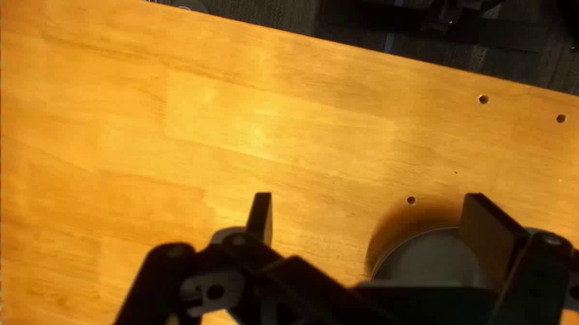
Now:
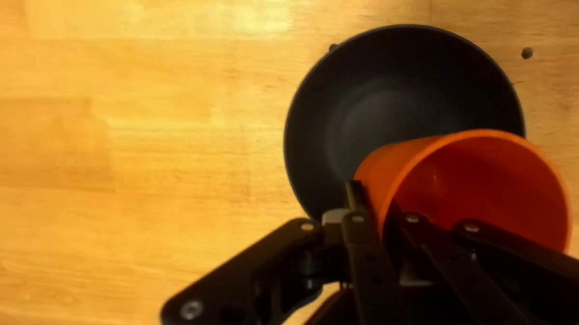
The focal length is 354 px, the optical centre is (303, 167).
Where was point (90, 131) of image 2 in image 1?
[199, 214]
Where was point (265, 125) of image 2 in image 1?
[344, 241]
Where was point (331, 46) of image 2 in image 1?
[409, 198]
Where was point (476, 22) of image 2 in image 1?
[520, 207]
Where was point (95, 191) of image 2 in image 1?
hidden
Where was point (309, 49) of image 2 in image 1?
[392, 196]
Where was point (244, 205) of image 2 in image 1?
hidden
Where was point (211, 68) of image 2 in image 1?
[311, 191]
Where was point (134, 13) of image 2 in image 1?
[258, 137]
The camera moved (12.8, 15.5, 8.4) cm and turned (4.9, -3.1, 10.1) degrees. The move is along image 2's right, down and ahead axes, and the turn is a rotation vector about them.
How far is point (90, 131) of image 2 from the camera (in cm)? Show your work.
Match in image 1: (199, 214)
Lens distortion: small
With the camera's turn undone = (199, 214) rotated by (-4.9, 3.1, -10.1) degrees = (230, 260)
Parallax in x = 230 − 90 = 140 px
Pixels from centre = 230 − 303 = -73 px
Depth = (focal length × move right − pixels from centre × move ahead) ÷ parallax = (354 × 12.8 − (-73) × 8.4) ÷ 140 = (4531.2 − (-613.2)) ÷ 140 = 5144.4 ÷ 140 = 36.7 cm
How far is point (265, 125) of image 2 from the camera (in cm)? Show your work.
Match in image 1: (344, 241)
Lens distortion: small
With the camera's turn undone = (344, 241) rotated by (-4.9, 3.1, -10.1) degrees = (380, 264)
Parallax in y = 264 − 125 = 139 px
Pixels from centre = 264 − 167 = 97 px
Depth = (focal length × move down − pixels from centre × move ahead) ÷ parallax = (354 × 15.5 − 97 × 8.4) ÷ 139 = (5487 − 814.8) ÷ 139 = 4672.2 ÷ 139 = 33.6 cm
